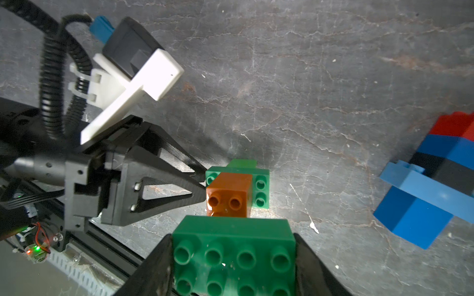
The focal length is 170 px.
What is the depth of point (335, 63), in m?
0.178
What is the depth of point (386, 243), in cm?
19.2
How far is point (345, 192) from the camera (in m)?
0.194
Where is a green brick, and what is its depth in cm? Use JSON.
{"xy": [234, 255], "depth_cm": 8.3}
